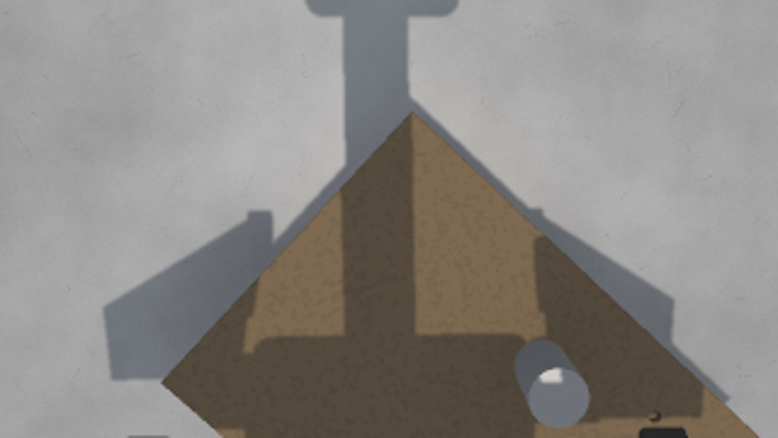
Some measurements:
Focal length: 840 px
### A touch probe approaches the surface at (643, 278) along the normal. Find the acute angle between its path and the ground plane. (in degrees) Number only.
90

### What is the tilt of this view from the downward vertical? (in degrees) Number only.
7

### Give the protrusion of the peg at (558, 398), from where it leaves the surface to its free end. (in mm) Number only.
32

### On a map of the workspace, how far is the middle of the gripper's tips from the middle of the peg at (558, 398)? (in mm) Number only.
51

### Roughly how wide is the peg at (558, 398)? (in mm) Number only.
17

